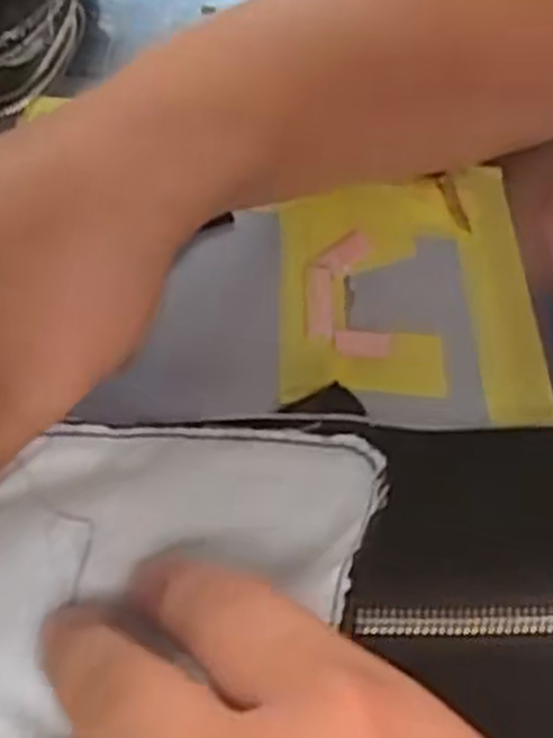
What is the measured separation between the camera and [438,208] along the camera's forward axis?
13.37 inches

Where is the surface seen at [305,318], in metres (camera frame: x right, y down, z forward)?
(0.010, -0.019, 0.307)

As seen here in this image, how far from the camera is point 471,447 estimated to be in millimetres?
293

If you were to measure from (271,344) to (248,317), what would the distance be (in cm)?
1.3

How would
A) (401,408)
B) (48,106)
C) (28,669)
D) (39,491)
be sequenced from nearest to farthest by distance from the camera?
(28,669) < (39,491) < (401,408) < (48,106)

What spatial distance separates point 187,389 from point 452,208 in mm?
134

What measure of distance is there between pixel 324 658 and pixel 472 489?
13.3 centimetres

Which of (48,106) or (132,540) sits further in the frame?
(48,106)

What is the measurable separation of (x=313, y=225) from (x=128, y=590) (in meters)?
0.157

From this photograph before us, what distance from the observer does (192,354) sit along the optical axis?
296mm

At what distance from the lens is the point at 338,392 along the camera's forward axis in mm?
294

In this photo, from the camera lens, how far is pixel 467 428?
0.969 feet

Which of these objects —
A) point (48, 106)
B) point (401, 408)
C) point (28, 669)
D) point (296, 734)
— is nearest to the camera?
point (296, 734)

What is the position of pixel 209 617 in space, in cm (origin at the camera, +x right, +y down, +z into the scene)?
(-1.5, 5.1, 19.1)

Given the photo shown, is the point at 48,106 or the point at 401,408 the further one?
the point at 48,106

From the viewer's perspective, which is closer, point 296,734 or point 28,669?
point 296,734

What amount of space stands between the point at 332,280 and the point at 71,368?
127 mm

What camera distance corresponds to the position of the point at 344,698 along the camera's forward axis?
0.523ft

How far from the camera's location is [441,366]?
12.02 inches

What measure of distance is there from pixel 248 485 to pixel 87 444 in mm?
50

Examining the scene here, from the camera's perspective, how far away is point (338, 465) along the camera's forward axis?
259 millimetres

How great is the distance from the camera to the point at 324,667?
165 mm

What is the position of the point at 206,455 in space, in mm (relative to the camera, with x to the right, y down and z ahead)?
(-21, 24, 257)
